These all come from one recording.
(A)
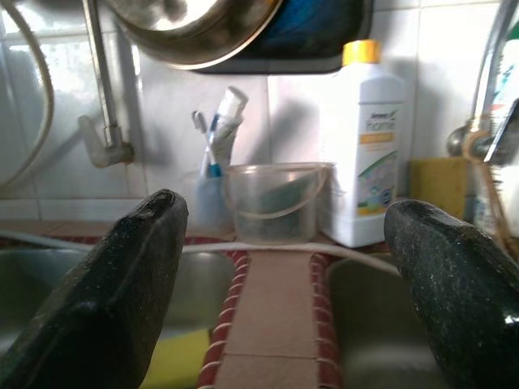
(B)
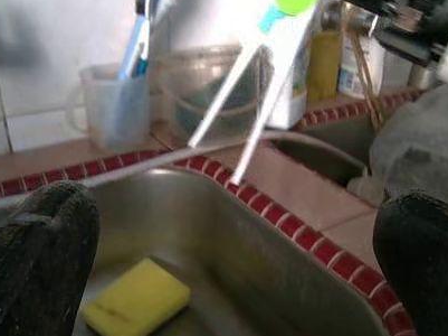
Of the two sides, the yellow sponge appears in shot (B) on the left.
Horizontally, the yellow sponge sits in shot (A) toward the left.
